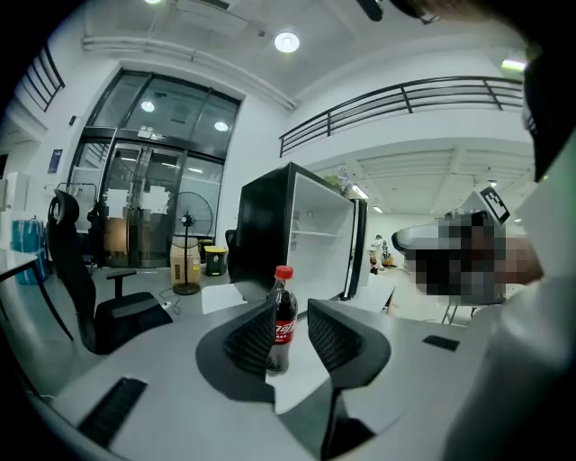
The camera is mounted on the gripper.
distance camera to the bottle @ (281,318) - 195mm
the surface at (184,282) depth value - 1774mm
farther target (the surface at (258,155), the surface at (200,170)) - The surface at (258,155)
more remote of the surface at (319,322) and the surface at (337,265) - The surface at (337,265)
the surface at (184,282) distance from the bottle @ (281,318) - 2376mm
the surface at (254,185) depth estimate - 481mm
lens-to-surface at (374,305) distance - 535mm
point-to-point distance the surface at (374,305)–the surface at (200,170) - 3537mm
